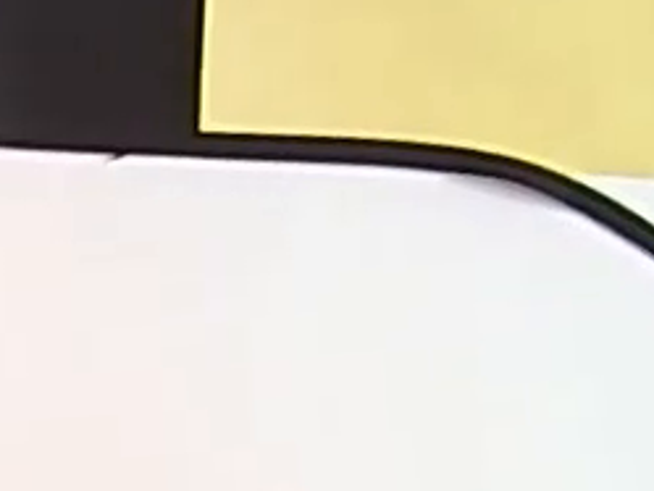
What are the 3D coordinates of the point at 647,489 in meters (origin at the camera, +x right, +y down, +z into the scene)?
(0.059, 0.045, 0.324)

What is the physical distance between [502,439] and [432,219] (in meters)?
0.04

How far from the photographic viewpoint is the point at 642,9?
335mm

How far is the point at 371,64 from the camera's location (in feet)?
1.06

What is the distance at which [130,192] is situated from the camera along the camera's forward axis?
12.46 inches

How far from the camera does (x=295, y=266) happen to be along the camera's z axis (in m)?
0.32

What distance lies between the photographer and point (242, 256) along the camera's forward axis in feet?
1.04

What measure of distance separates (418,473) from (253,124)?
0.238 ft

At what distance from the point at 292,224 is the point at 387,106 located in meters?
0.03

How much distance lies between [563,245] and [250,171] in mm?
60

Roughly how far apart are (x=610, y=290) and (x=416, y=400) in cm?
4.2

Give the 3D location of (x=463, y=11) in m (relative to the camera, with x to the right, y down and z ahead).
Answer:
(0.026, -0.046, 0.330)

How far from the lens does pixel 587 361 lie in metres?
0.32

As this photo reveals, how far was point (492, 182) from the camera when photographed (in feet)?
1.06

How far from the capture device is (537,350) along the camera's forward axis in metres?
0.32

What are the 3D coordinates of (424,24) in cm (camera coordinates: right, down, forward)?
(1.9, -4.3, 32.8)

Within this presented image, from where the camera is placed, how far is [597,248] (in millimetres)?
321
